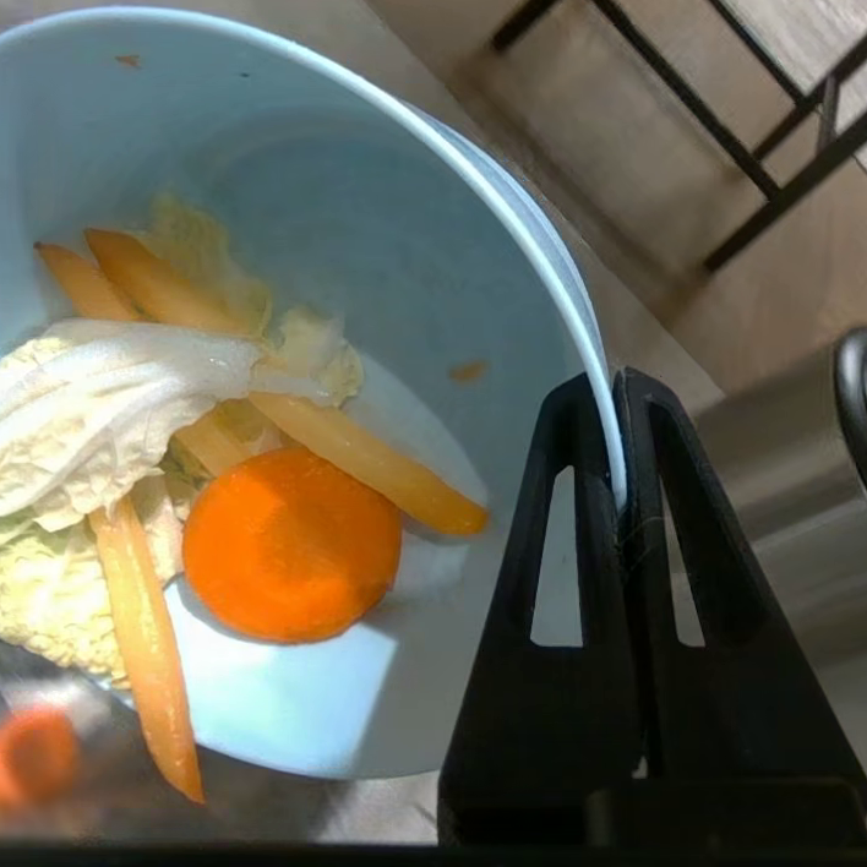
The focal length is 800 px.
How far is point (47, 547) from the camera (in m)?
0.145
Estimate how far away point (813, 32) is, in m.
1.782
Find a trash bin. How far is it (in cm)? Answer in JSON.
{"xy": [855, 461], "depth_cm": 45.6}
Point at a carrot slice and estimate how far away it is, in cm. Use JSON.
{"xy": [294, 532], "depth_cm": 16.0}
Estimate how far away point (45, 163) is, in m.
0.126
